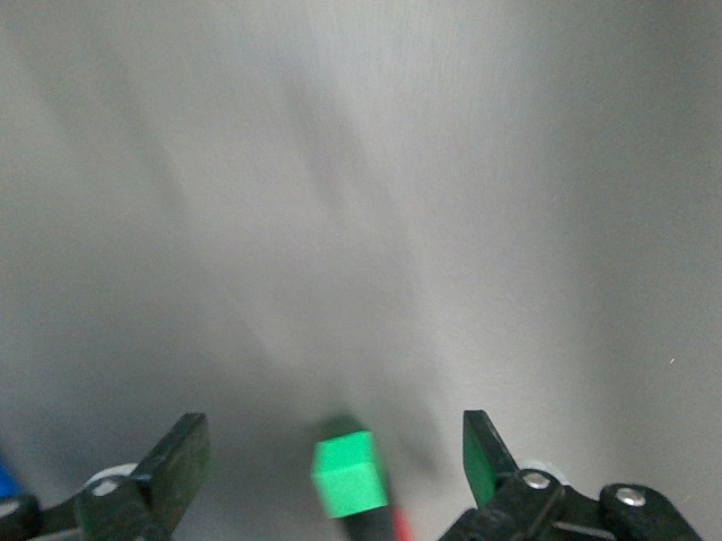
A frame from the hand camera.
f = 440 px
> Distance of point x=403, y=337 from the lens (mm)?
around 292 mm
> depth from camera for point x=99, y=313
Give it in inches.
around 11.4 in
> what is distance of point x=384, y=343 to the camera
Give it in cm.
around 29.3 cm
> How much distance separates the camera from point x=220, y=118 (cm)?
around 25.7 cm
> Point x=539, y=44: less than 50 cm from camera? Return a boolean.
true
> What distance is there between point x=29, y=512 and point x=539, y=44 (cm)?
around 29.3 cm
